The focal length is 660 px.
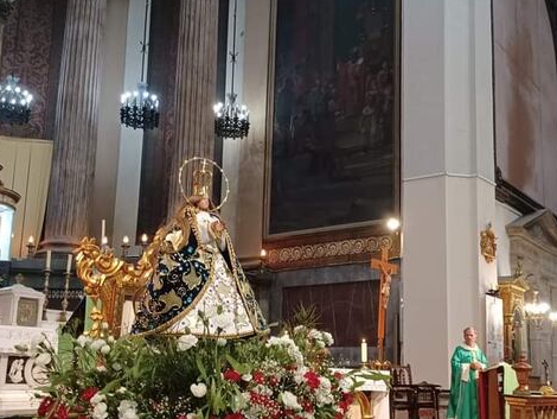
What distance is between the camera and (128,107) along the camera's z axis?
48.0ft

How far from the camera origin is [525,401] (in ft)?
19.8

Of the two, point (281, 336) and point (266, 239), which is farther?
point (266, 239)

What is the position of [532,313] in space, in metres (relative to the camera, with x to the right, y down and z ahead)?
(5.26, 2.15, 13.29)

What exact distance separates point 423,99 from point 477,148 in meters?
1.33

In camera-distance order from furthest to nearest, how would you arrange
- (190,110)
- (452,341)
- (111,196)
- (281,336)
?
(111,196) → (190,110) → (452,341) → (281,336)

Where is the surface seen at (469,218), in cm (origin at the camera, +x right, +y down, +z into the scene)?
(341, 17, 1163)

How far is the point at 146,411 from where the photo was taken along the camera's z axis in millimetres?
2235

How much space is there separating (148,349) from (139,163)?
13.7 meters

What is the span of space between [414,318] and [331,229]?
2.65 metres

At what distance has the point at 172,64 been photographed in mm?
16270

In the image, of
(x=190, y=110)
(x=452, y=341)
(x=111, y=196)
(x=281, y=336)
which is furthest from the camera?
(x=111, y=196)

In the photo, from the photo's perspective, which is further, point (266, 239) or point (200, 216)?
point (266, 239)

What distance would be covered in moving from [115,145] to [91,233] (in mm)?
2238

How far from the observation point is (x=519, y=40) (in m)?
15.1

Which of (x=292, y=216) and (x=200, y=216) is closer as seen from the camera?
(x=200, y=216)

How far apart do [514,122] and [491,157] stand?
2.23m

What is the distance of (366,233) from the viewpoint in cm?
1254

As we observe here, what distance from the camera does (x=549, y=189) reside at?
15859mm

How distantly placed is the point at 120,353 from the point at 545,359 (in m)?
13.4

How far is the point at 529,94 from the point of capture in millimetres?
15317

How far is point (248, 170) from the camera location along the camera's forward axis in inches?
595

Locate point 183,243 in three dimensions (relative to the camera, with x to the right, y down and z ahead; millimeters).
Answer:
(-485, 178, 3402)
